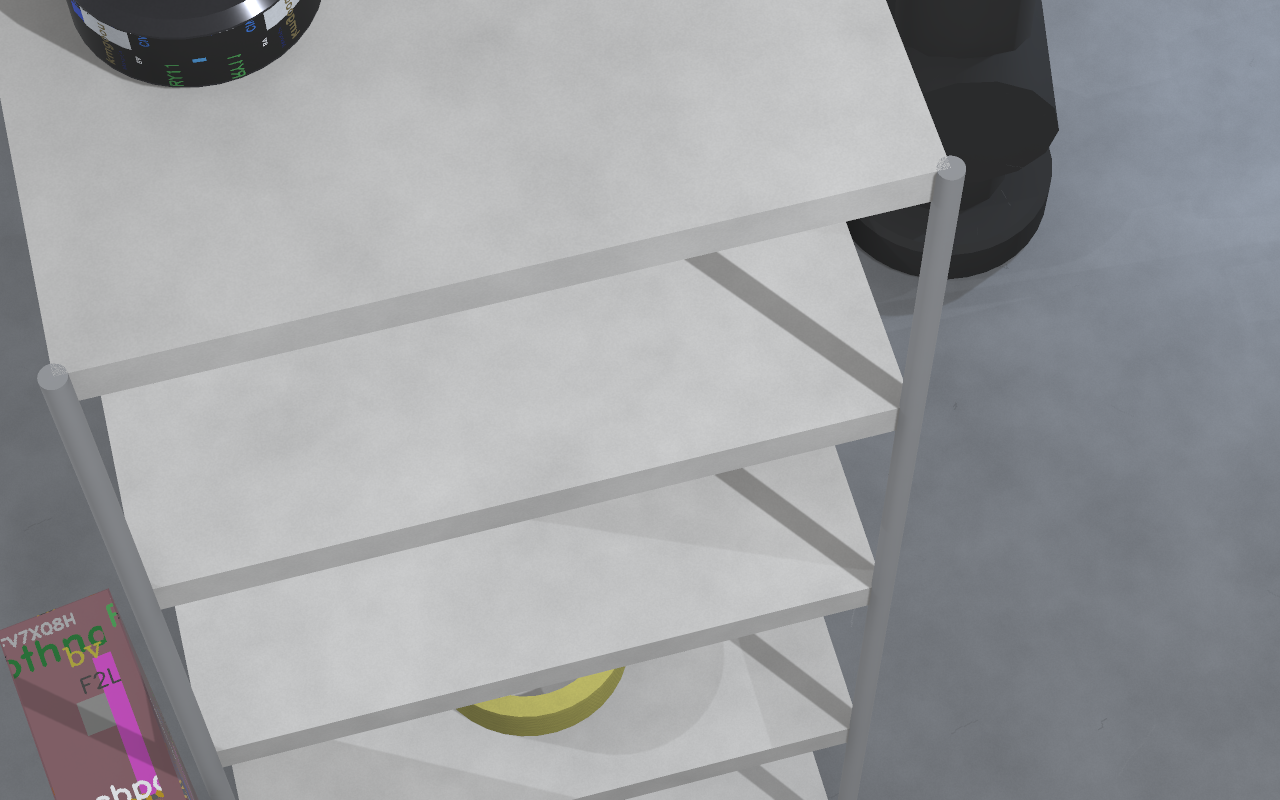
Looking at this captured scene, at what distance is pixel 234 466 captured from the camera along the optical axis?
0.99 metres

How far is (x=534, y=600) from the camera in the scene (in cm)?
113.8

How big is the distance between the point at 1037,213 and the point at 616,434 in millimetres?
647

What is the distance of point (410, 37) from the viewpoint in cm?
89.2

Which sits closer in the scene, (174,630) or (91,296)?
(91,296)

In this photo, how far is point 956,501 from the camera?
1.53 metres

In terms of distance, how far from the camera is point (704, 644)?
3.755ft

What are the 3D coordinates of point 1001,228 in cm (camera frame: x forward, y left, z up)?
(157.5, -21.0, 10.0)

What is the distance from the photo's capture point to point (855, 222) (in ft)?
5.22

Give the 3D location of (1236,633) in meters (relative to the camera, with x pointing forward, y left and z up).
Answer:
(1.488, -0.327, -0.128)

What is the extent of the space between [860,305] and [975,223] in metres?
0.57

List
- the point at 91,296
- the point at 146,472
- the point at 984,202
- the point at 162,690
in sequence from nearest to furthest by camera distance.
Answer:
the point at 91,296
the point at 146,472
the point at 162,690
the point at 984,202

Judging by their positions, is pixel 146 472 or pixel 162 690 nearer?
pixel 146 472

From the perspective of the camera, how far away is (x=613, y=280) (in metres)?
1.03

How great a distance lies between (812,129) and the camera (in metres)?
0.87

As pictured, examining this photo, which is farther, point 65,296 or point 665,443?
point 665,443

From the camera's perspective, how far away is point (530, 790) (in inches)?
49.73

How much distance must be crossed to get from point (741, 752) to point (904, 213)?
42.7 centimetres

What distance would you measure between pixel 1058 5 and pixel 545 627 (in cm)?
72.5

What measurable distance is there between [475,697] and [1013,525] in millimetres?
484

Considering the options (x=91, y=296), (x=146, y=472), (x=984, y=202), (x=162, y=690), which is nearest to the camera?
(x=91, y=296)

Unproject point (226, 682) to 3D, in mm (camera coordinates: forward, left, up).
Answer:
(1121, 171, -117)

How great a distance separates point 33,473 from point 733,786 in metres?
0.44
